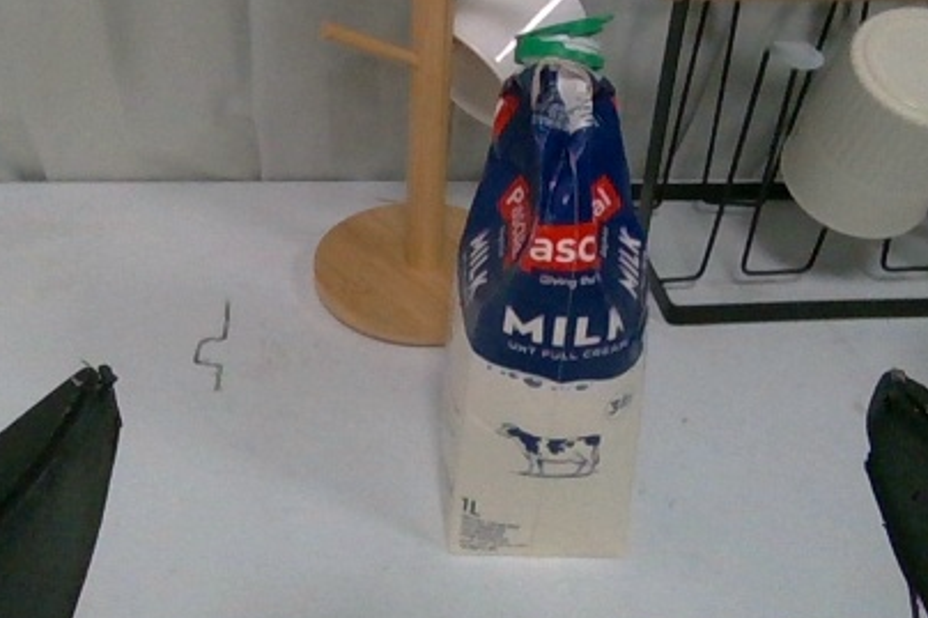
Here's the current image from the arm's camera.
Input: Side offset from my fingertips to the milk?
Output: Right 0.044 meters.
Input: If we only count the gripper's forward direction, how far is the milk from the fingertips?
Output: 0.163 meters.
